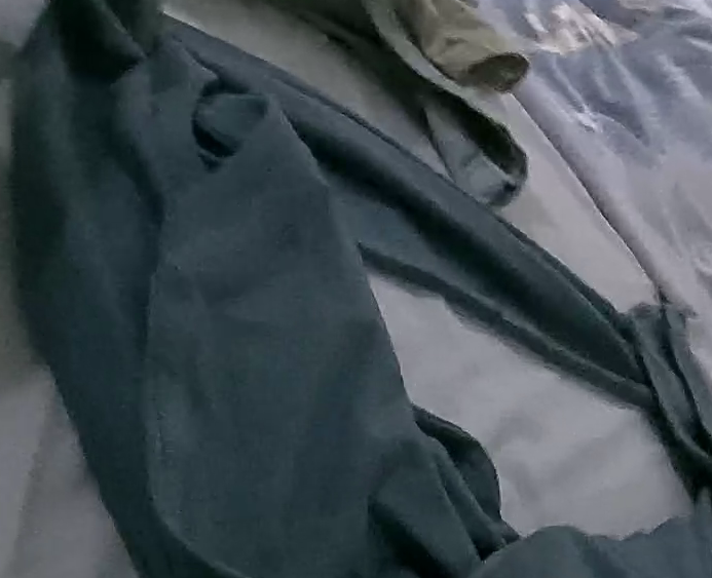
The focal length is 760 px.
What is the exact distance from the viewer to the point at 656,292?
0.599 m

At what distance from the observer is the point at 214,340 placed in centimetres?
23.2

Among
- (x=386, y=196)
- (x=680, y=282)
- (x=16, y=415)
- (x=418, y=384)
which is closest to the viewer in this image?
(x=16, y=415)

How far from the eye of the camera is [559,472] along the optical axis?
0.365 metres

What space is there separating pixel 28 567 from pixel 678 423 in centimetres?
40.1

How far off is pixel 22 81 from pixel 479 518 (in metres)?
0.246

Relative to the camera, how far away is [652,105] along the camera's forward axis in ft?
2.674

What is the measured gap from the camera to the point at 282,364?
239 mm

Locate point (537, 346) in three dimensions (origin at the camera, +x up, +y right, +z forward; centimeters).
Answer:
(-2.9, 10.0, 41.7)

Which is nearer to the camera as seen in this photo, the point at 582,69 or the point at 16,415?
the point at 16,415

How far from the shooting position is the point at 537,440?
14.54 inches

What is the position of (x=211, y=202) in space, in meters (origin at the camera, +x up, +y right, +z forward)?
(0.031, -0.049, 0.264)

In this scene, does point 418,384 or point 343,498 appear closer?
point 343,498

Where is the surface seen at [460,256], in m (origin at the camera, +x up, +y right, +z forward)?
(0.018, 0.056, 0.412)

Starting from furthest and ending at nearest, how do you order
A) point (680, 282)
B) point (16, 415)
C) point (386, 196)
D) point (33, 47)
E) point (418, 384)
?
point (680, 282)
point (386, 196)
point (418, 384)
point (33, 47)
point (16, 415)

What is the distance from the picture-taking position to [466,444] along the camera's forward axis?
11.78 inches

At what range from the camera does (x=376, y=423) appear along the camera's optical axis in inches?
9.47

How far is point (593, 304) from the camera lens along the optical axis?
1.521ft

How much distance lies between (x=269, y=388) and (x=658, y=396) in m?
0.316

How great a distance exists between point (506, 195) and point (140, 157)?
269 mm

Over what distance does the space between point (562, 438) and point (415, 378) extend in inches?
3.98

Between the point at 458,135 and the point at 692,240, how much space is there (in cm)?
33.9

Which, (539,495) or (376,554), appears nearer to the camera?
(376,554)
